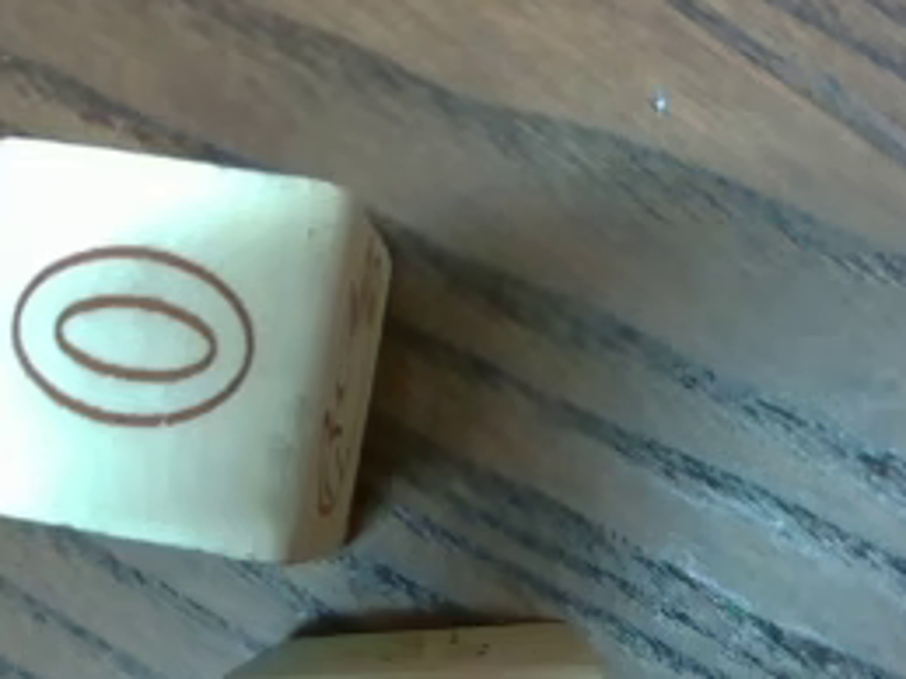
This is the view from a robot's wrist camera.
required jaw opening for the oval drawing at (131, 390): 2cm.
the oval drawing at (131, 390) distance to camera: 9cm.
